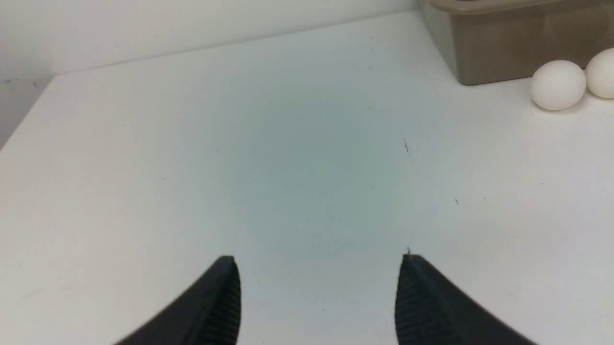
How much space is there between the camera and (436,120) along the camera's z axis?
1.235 feet

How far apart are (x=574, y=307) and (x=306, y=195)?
0.604 feet

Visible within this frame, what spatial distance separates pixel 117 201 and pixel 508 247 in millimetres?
294

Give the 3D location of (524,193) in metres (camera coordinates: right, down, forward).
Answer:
(0.150, 0.011, 0.303)

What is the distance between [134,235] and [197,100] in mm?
179

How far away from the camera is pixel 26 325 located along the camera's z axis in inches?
10.96

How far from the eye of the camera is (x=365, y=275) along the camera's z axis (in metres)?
0.272

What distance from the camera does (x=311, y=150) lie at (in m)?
0.369

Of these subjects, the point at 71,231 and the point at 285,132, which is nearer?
the point at 71,231

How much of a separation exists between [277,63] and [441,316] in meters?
0.439

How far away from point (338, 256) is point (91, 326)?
16.2cm

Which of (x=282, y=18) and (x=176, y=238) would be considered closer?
(x=176, y=238)

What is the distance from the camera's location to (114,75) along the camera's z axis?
52.0 centimetres

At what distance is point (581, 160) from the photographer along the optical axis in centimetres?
31.9

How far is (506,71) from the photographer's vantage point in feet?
1.290

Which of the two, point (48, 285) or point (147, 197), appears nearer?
point (48, 285)

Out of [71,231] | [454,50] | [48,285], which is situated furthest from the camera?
[454,50]

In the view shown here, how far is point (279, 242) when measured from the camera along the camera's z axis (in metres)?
0.301

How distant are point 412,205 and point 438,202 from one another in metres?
0.018

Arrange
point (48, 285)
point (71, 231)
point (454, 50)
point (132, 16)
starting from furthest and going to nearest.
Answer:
point (132, 16)
point (454, 50)
point (71, 231)
point (48, 285)

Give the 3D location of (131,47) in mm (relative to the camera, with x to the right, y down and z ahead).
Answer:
(-221, -163, 543)

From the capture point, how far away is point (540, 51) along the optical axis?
14.84 inches

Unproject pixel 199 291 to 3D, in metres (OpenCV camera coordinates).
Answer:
(-0.024, 0.025, 0.094)
